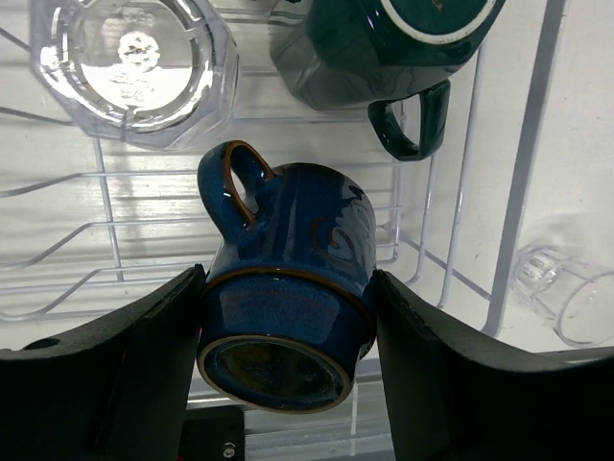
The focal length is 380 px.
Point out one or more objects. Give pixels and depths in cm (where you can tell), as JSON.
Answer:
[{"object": "dish rack", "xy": [542, 107], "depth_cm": 27.8}, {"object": "navy mug", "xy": [289, 241], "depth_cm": 11.8}, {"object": "upturned clear tumbler", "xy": [135, 67]}, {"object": "dark green mug", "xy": [384, 49], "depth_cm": 12.8}]

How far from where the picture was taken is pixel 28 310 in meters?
0.270

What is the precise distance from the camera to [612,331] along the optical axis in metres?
0.381

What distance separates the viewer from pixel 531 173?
295 mm

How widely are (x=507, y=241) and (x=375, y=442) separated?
23.5 cm

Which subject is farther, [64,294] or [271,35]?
[64,294]

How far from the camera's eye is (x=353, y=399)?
0.351m

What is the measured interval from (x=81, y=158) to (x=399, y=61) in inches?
8.24

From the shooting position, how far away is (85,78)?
12.9 cm

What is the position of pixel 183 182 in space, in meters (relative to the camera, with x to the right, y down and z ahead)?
(-0.084, -0.034, 0.257)

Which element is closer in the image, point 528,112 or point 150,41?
point 150,41

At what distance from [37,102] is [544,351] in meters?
0.474

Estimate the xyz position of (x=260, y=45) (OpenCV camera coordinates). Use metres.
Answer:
(-0.028, -0.118, 0.235)

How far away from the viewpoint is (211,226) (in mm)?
271

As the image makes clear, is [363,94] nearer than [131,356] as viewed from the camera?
No

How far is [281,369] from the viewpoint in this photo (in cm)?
12.7

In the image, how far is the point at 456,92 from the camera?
0.874 feet

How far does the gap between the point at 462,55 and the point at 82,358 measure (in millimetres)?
144
